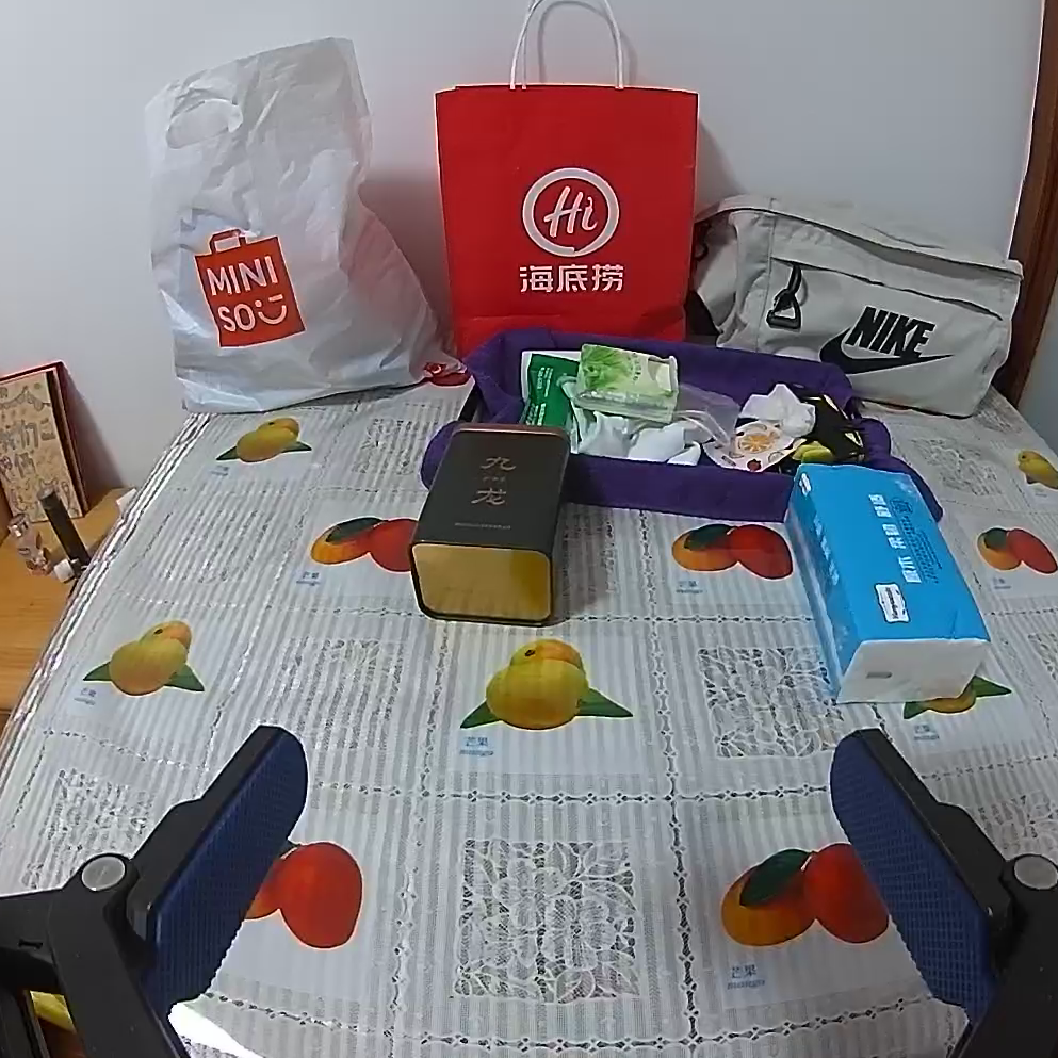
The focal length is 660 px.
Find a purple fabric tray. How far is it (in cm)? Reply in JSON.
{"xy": [664, 492], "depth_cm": 45.4}
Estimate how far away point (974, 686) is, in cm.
34.8
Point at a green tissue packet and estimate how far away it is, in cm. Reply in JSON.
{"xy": [629, 375], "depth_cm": 47.5}
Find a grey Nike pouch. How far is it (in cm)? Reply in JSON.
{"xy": [868, 309], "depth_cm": 54.5}
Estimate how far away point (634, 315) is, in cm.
59.9
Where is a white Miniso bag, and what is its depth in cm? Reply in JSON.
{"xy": [271, 246], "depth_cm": 43.6}
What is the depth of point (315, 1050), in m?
0.200
